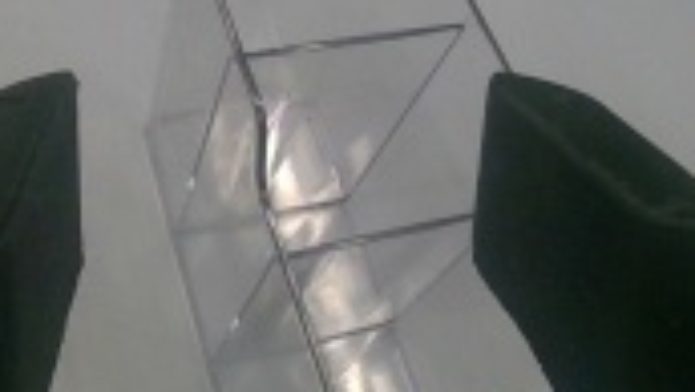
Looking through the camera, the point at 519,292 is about 103 mm away.
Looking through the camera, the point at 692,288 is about 85 mm away.
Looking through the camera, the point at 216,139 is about 211 mm away.
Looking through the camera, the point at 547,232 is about 98 mm away.
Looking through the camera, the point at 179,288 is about 265 mm away.
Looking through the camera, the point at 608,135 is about 97 mm away.
